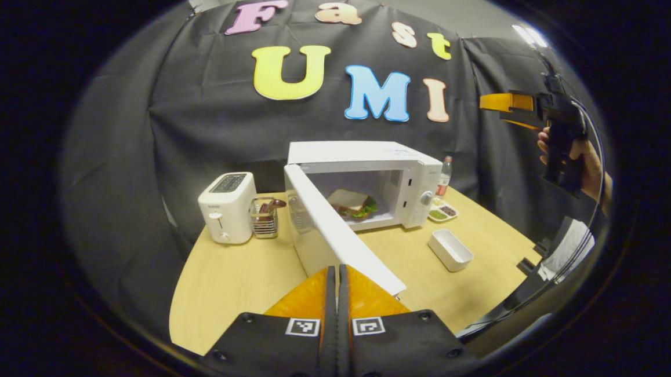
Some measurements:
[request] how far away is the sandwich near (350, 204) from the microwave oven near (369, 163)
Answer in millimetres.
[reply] That's roughly 193 millimetres.
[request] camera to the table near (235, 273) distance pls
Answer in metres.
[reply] Around 0.38 metres.
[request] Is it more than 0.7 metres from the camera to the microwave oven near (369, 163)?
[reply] no
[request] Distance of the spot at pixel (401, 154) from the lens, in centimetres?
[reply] 53 centimetres, roughly.
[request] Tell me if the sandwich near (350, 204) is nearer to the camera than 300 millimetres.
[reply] no
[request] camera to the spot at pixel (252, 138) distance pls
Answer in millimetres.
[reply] I'd estimate 705 millimetres.
